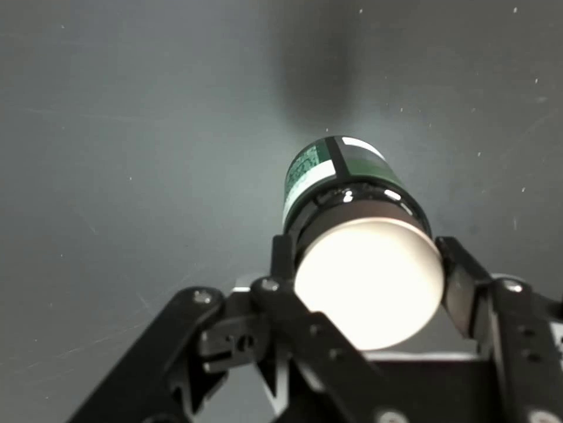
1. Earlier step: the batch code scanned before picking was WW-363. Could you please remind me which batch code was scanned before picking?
The batch code scanned was WW-363.
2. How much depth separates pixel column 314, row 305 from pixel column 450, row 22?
0.184 m
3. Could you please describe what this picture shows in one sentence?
A black gripper is positioned around a dark bottle with a white lid and a green and white label, above a scuffed dark grey surface.
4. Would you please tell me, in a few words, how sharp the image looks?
Slightly soft and a bit blurry
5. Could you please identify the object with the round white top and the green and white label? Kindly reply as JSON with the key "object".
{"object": "bottle"}
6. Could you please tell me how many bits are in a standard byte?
Eight bits
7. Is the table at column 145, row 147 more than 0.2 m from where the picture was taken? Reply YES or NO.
YES
